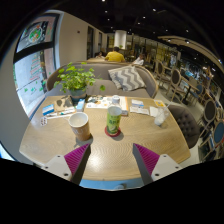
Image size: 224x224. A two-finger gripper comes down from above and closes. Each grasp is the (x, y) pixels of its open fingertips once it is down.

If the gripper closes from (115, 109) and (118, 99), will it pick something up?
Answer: Yes

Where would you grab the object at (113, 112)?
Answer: [[107, 102], [123, 105]]

